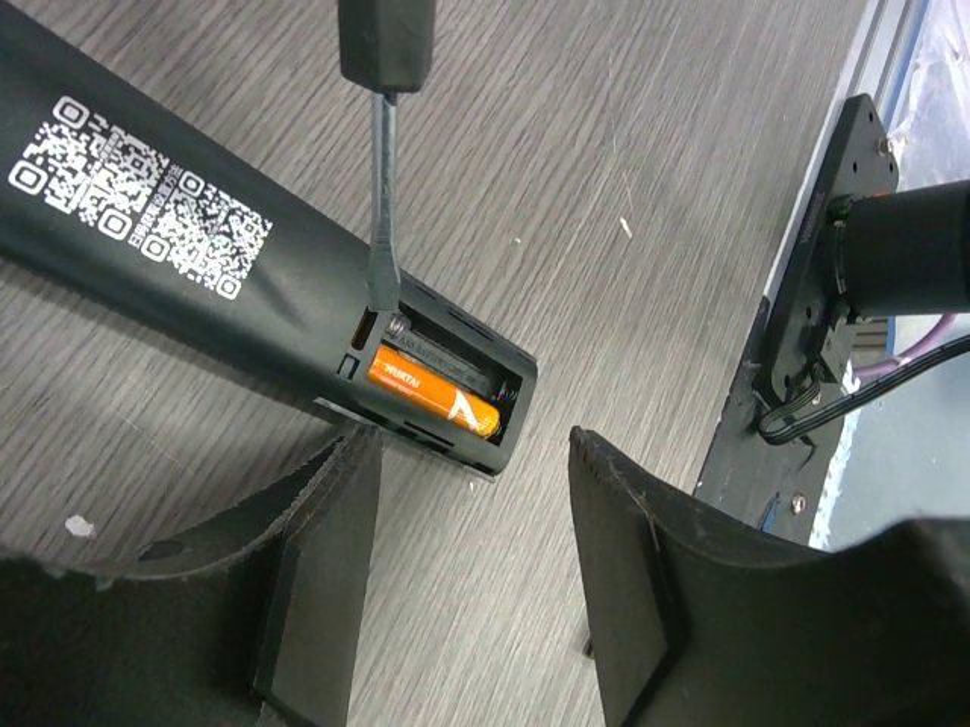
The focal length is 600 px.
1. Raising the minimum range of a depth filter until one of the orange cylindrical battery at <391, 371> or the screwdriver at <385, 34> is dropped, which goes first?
The screwdriver
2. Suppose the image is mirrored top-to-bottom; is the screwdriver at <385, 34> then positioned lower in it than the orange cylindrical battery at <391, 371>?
Yes
